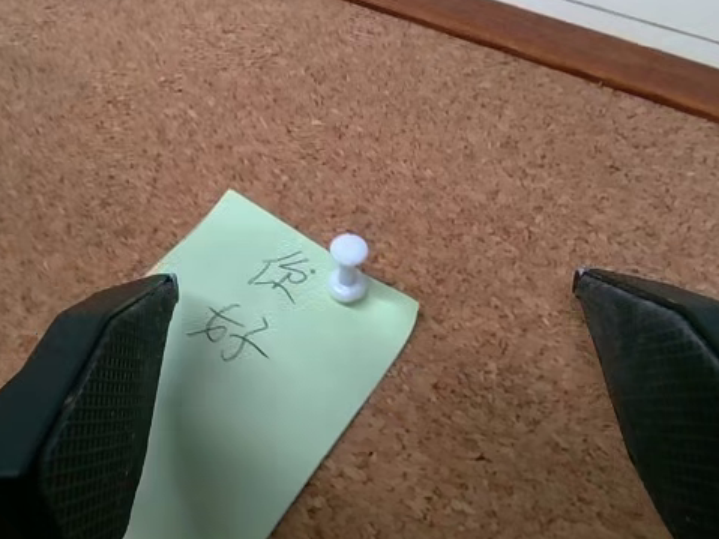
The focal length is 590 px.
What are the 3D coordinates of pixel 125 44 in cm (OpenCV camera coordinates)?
(-6.2, -6.0, 15.0)

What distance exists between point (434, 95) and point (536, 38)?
35 millimetres

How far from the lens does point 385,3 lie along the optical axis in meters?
0.160

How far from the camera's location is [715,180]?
133 mm

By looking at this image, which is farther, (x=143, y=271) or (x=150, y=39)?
(x=150, y=39)

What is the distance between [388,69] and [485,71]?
2.5 centimetres

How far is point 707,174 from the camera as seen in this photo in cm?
13.4

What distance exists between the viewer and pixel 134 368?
0.079 m

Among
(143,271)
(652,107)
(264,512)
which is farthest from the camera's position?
(652,107)

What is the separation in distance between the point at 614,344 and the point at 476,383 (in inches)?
0.97

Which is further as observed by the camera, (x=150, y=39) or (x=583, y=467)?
(x=150, y=39)

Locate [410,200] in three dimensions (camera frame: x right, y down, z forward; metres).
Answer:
(0.011, -0.015, 0.127)

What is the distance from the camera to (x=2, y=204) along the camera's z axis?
0.121 metres

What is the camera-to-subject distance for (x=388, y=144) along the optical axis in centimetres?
13.5

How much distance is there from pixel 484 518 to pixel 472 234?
0.054 m

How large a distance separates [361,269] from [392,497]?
0.139ft

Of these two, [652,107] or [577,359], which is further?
[652,107]

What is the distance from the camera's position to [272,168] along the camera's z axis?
130 millimetres

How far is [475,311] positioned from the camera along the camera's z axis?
0.114 m

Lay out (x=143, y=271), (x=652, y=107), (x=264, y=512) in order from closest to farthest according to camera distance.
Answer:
(x=264, y=512), (x=143, y=271), (x=652, y=107)

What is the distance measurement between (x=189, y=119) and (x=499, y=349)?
0.087 meters

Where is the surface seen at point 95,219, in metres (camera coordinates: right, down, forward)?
(-0.056, -0.010, 0.120)

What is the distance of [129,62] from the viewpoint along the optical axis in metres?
0.146
